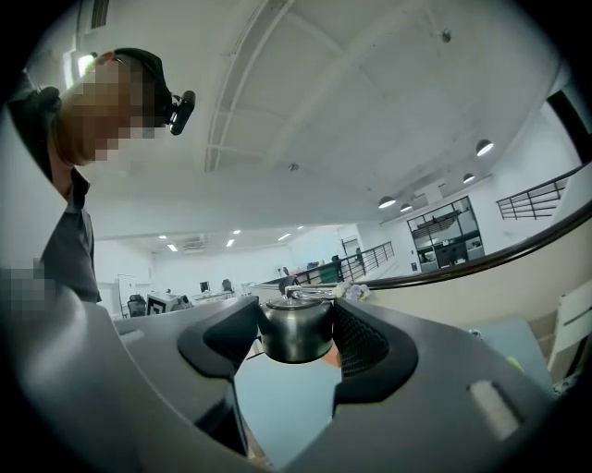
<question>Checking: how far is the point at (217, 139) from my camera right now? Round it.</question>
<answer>6 ft</answer>
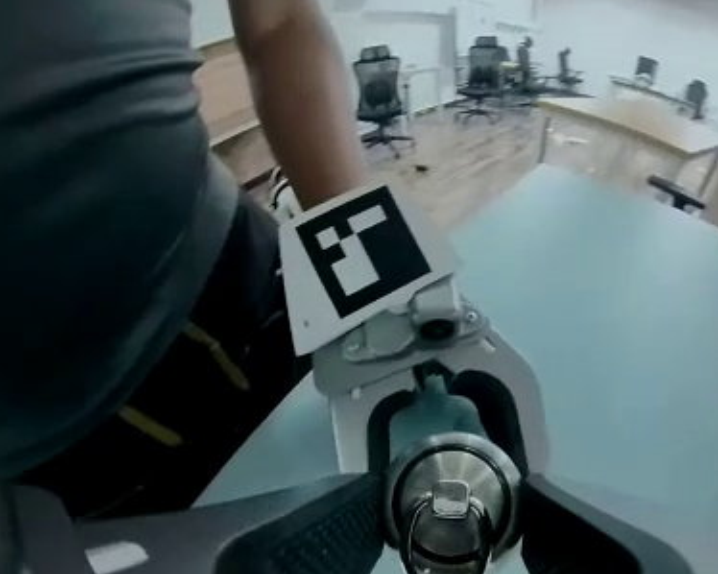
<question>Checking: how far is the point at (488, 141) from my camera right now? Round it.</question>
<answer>10 ft</answer>
